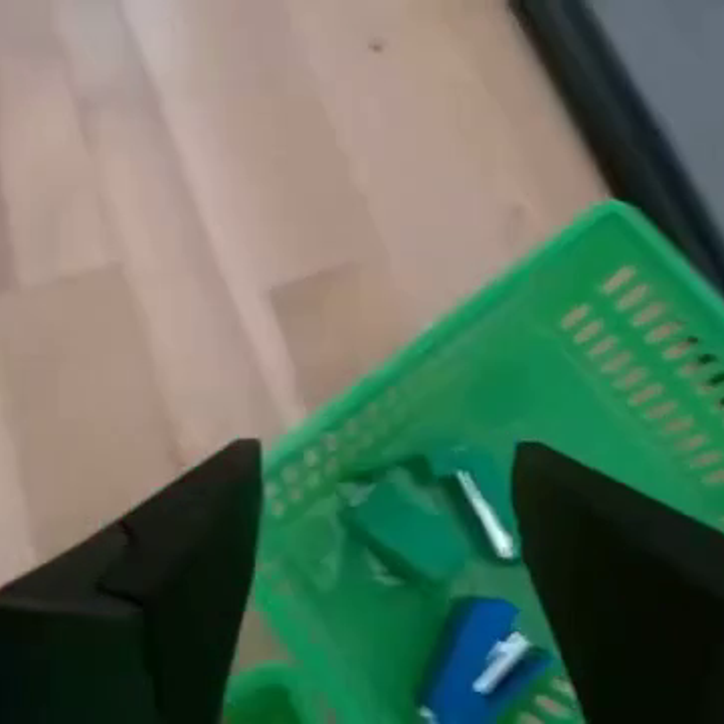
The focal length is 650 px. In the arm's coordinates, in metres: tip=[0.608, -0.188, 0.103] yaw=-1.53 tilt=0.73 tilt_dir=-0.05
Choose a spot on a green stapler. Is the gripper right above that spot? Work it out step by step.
Green stapler: at (409, 527)
Going straight down, the gripper lands at: (339, 538)
Offset right in the picture ≈ 0.021 m
Offset up in the picture ≈ 0.002 m
Picture right, in the arm's axes = (cos(yaw), sin(yaw)) = (cos(-1.53), sin(-1.53)) = (0.041, -0.999)
Picture up, in the arm's axes = (-sin(yaw), cos(yaw)) = (0.999, 0.041)
Move = offset right × picture right + offset up × picture up = 0.021 × (0.041, -0.999) + 0.002 × (0.999, 0.041) = (0.003, -0.021) m
Target = tip + move = (0.608, -0.188) + (0.003, -0.021) = (0.611, -0.209) m
Length of the move = √(0.003² + (-0.021)²) = 0.021 m
Lined up (within 0.02 m)? 0.021 ≥ 0.02, so no
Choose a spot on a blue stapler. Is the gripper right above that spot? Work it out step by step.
Blue stapler: at (473, 654)
Going straight down, the gripper lands at: (339, 538)
Offset right in the picture ≈ 0.039 m
Offset up in the picture ≈ -0.034 m
Picture right, in the arm's axes = (cos(yaw), sin(yaw)) = (cos(-1.53), sin(-1.53)) = (0.041, -0.999)
Picture up, in the arm's axes = (-sin(yaw), cos(yaw)) = (0.999, 0.041)
Move = offset right × picture right + offset up × picture up = 0.039 × (0.041, -0.999) + (-0.034) × (0.999, 0.041) = (-0.032, -0.040) m
Target = tip + move = (0.608, -0.188) + (-0.032, -0.040) = (0.576, -0.228) m
Length of the move = √((-0.032)² + (-0.040)²) = 0.051 m
Lined up (within 0.02 m)? 0.051 ≥ 0.02, so no
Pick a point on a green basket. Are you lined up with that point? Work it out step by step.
Green basket: at (658, 302)
Going straight down, the gripper lands at: (339, 538)
Offset right in the picture ≈ 0.093 m
Offset up in the picture ≈ 0.066 m
Picture right, in the arm's axes = (cos(yaw), sin(yaw)) = (cos(-1.53), sin(-1.53)) = (0.041, -0.999)
Picture up, in the arm's axes = (-sin(yaw), cos(yaw)) = (0.999, 0.041)
Move = offset right × picture right + offset up × picture up = 0.093 × (0.041, -0.999) + 0.066 × (0.999, 0.041) = (0.070, -0.090) m
Target = tip + move = (0.608, -0.188) + (0.070, -0.090) = (0.678, -0.278) m
Length of the move = √(0.070² + (-0.090)²) = 0.114 m
Lined up (within 0.02 m)? 0.114 ≥ 0.02, so no
